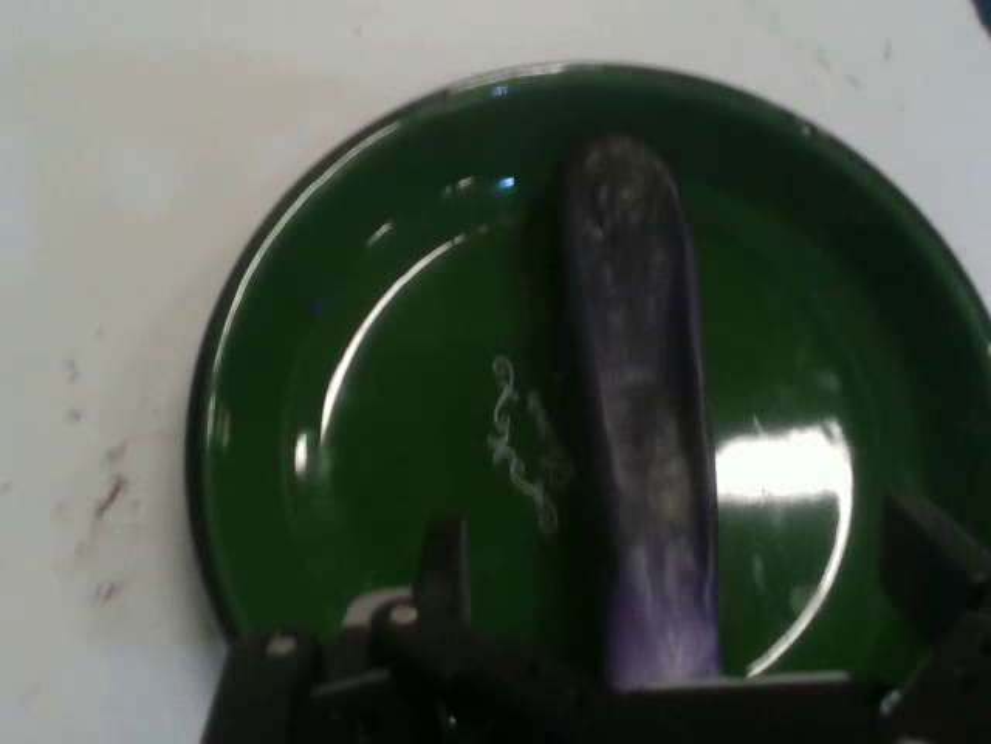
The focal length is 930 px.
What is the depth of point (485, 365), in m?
0.28
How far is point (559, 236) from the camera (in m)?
0.28
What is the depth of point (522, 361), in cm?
28.2
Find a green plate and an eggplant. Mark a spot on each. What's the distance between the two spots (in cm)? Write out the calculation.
Green plate: at (387, 321), depth ~ 28.2 cm
Eggplant: at (630, 279), depth ~ 27.0 cm
Offset across the image ~ 7.2 cm
Depth offset = 28.2 - 27.0 = 1.2 cm
Total distance = sqrt(offset across the image**2 + depth offset**2) = sqrt(7.2**2 + 1.2**2) = 7.3 cm
